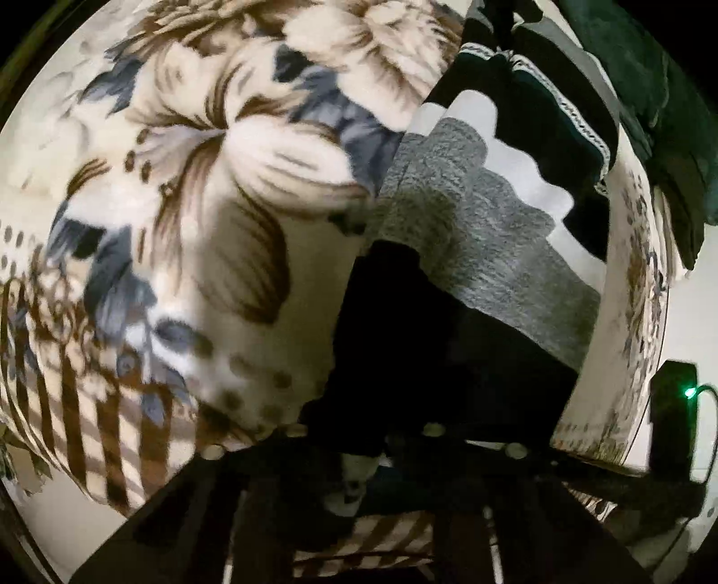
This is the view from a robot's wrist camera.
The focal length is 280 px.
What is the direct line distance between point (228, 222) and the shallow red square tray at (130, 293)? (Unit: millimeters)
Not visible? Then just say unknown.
unknown
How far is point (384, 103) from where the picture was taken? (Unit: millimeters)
about 120 millimeters
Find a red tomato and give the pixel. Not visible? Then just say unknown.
unknown
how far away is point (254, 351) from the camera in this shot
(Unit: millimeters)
about 109 millimeters
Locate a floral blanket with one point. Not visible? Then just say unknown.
(216, 189)
